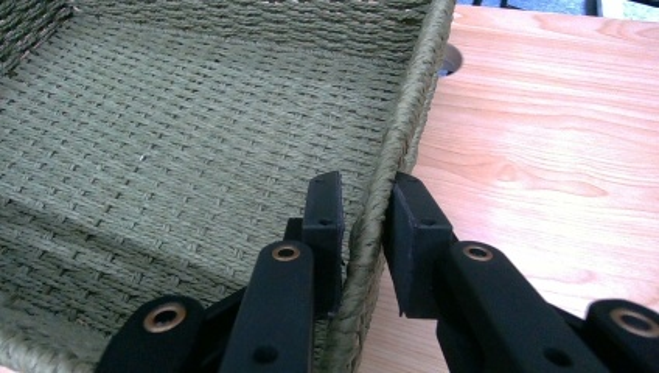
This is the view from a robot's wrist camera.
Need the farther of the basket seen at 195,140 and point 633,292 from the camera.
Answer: I'd go with the basket seen at 195,140.
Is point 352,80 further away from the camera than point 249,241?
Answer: Yes.
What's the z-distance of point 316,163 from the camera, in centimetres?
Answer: Close to 22.5 centimeters.
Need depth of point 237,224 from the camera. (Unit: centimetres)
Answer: Roughly 20.3 centimeters from the viewpoint.
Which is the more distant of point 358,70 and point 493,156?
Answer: Point 358,70, I'd say.
